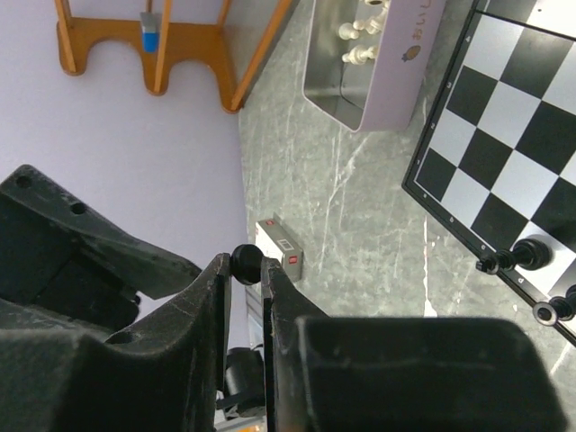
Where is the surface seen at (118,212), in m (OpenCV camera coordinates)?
(-0.319, -0.006, 0.713)

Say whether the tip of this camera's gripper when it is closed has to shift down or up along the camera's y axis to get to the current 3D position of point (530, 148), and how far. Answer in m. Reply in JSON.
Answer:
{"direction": "up", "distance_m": 0.058}

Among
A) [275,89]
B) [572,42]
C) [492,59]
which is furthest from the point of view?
[275,89]

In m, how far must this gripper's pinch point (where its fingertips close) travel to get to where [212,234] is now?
0.662

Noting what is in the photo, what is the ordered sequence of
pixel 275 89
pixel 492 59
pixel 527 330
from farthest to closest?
pixel 275 89
pixel 527 330
pixel 492 59

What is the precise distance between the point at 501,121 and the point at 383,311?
23.3 cm

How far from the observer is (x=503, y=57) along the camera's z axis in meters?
0.247

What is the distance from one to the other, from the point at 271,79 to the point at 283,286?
55.2 cm

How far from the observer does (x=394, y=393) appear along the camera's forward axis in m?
0.031

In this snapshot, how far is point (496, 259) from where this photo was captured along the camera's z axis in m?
0.227

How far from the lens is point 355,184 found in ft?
1.438

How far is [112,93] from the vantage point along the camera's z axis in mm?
689

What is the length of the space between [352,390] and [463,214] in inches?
11.19

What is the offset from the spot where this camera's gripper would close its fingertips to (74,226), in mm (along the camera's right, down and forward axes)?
(-92, -13, 40)

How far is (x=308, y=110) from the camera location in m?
0.513

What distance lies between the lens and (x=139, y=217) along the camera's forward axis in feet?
2.396

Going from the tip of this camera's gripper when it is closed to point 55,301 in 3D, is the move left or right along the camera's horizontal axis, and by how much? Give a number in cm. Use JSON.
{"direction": "left", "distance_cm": 9.8}

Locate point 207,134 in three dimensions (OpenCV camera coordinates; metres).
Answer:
(-0.162, -0.163, 0.769)

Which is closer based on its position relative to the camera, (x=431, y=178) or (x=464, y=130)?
(x=464, y=130)

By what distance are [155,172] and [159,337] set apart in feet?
2.329

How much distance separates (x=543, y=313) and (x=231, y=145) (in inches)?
26.20

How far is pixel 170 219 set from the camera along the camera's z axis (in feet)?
2.478

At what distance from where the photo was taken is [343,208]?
46.5 centimetres

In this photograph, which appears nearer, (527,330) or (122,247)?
(122,247)

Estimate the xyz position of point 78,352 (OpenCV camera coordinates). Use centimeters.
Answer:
(-1.8, 1.2, 3.3)

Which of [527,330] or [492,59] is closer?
[492,59]

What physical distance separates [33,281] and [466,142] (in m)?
0.278
